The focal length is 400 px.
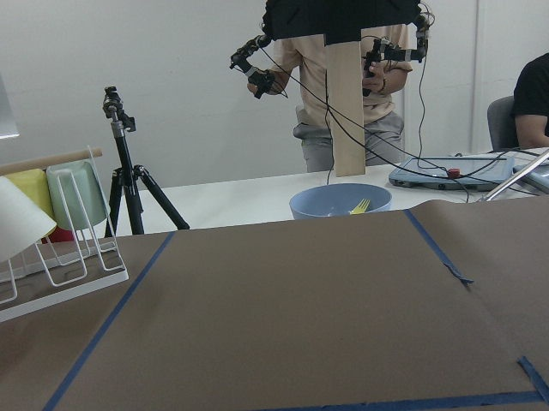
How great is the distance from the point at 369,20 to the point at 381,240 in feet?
2.62

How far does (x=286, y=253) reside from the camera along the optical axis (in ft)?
1.85

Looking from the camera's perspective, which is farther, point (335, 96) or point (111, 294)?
point (335, 96)

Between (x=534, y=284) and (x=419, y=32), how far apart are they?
1022 millimetres

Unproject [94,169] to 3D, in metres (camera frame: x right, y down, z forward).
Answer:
(-0.247, -0.052, 0.547)

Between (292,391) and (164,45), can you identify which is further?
(164,45)

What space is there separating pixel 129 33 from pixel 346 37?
169.6 cm

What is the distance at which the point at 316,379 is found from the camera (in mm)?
335

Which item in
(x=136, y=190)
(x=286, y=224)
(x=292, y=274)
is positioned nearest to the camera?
(x=292, y=274)

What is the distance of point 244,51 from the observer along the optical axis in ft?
4.41

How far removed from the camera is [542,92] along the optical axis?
57.34 inches

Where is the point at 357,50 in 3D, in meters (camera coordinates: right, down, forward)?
(0.236, -0.454, 1.146)

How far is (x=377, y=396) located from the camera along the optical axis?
0.31 meters

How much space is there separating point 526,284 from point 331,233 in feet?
0.86

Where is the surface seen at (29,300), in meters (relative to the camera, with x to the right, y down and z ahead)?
(-0.318, 0.120, 0.515)

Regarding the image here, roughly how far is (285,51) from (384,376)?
1.48m

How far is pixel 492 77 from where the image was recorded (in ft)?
7.96

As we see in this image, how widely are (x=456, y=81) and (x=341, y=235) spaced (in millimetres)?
2250

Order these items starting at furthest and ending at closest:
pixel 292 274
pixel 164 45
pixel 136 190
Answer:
pixel 164 45 → pixel 136 190 → pixel 292 274

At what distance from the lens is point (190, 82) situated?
2434 millimetres

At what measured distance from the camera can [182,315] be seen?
0.45 metres

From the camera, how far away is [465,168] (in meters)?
1.09

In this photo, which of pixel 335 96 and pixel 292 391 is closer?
pixel 292 391
